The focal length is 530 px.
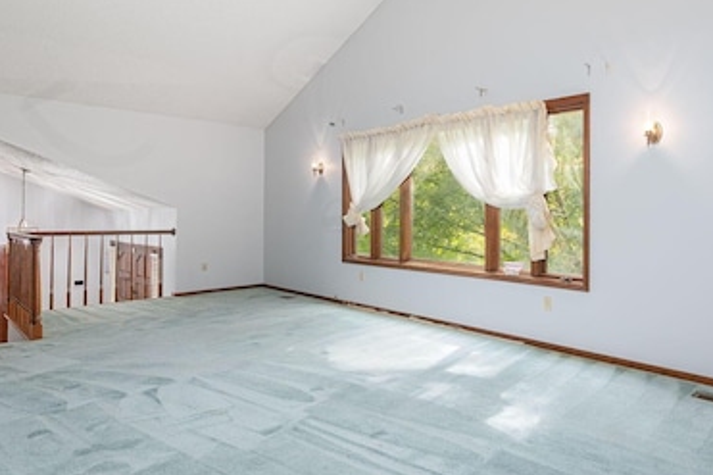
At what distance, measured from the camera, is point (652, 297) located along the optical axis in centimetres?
347

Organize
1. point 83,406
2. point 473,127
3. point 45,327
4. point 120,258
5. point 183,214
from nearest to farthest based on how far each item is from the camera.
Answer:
point 83,406 → point 473,127 → point 45,327 → point 183,214 → point 120,258

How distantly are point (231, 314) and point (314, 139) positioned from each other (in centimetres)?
234

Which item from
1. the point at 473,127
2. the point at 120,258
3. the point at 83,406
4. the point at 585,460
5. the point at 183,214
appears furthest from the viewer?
the point at 120,258

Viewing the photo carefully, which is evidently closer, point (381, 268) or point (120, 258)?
point (381, 268)

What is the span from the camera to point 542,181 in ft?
13.3

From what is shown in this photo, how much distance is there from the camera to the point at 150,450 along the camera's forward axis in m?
2.71

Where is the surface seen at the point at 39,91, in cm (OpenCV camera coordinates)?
(-312, -149, 589)

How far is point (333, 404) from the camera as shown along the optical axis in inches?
125

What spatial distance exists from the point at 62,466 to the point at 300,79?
200 inches

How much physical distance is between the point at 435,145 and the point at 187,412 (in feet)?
10.8

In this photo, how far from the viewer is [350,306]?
20.1ft

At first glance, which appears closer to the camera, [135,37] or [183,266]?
[135,37]

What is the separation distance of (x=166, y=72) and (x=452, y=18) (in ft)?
10.2

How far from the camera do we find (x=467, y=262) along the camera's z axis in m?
5.05

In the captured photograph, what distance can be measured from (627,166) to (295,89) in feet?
14.7

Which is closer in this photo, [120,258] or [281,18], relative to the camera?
[281,18]

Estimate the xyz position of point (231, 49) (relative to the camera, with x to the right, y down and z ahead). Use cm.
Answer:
(-126, -199, 578)

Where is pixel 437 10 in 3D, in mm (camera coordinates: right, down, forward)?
(805, -2214, 5014)

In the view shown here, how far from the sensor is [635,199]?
11.6 ft

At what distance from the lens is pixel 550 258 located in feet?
14.0

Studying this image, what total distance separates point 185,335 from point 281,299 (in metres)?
1.81

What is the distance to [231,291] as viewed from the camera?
24.4 feet
